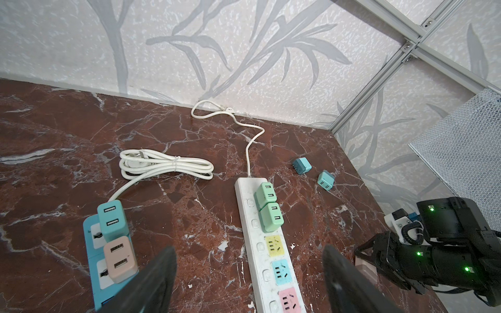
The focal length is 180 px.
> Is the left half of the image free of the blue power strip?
no
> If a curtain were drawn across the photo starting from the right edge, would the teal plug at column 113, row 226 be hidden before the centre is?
no
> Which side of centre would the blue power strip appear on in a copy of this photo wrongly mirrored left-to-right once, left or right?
right
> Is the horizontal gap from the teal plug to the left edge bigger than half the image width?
no
